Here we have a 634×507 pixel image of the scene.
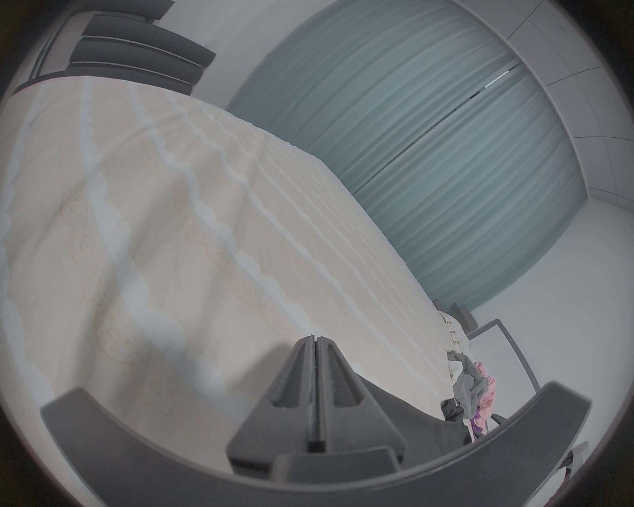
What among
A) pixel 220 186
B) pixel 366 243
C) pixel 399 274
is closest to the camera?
pixel 220 186

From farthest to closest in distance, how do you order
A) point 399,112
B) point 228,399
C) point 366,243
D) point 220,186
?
1. point 399,112
2. point 366,243
3. point 220,186
4. point 228,399

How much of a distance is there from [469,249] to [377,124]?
4.409 ft

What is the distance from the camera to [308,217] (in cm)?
28.1

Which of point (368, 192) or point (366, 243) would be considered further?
point (368, 192)

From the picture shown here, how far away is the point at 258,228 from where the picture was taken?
0.547ft

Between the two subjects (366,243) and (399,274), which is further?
(399,274)

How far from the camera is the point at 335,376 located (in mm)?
62

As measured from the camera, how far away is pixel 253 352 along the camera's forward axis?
0.09 meters

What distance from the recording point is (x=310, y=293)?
0.548ft

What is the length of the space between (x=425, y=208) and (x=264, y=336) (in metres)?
1.54

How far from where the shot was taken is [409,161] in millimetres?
1170

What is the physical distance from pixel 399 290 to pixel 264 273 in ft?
1.48

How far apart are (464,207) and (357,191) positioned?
37.10 inches

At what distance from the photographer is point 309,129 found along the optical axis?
52.07 inches

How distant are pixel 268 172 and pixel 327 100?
1522mm

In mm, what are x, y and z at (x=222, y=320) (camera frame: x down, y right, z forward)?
(39, -55, 89)

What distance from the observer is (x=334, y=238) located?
31.3cm

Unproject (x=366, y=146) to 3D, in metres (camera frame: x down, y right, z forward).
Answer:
(-0.883, 0.409, 1.236)

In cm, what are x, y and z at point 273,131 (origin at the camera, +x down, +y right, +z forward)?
(-118.7, -41.6, 141.8)

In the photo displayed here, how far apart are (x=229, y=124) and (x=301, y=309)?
0.40 metres

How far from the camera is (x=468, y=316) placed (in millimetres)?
1328

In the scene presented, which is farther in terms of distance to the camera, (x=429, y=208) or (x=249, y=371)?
(x=429, y=208)
